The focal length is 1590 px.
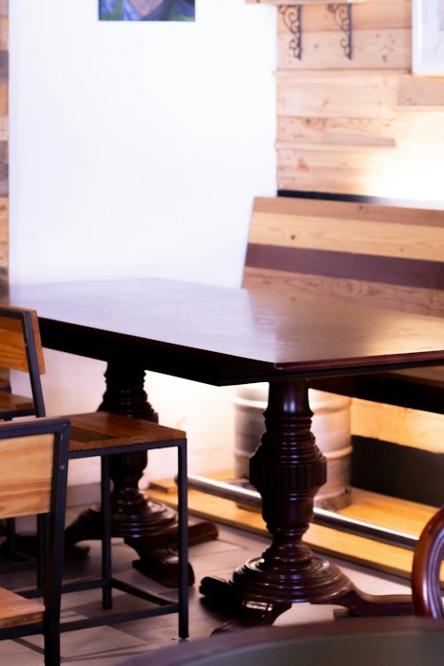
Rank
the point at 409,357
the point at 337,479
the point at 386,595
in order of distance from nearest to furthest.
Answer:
the point at 409,357 < the point at 386,595 < the point at 337,479

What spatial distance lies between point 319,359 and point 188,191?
2675 millimetres

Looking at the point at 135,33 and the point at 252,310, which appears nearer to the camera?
the point at 252,310

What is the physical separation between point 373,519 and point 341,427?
1.14 feet

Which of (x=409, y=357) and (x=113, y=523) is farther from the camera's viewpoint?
(x=113, y=523)

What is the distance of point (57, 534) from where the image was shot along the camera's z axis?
3.02 meters

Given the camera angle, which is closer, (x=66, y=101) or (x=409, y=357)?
(x=409, y=357)

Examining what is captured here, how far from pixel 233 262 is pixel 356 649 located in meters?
4.73

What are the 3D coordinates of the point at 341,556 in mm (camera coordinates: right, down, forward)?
(394, 729, 5291)

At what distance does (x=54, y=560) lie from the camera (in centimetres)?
301

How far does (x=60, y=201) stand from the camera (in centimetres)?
611

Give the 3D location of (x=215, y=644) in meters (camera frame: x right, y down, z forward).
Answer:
(-0.01, 0.36, 1.90)

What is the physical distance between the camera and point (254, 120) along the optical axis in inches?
258

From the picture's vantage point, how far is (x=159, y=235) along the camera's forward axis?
6374mm

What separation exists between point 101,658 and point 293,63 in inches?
117

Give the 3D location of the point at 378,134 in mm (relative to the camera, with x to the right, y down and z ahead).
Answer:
(610, -774, 6149)

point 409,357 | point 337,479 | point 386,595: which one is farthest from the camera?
point 337,479

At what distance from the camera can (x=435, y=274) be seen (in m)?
5.71

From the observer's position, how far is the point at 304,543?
4836 millimetres

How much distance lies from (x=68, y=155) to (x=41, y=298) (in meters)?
1.03

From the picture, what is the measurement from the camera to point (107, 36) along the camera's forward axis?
20.1 ft

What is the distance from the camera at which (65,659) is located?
14.4ft

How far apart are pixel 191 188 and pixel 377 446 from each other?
1.28m
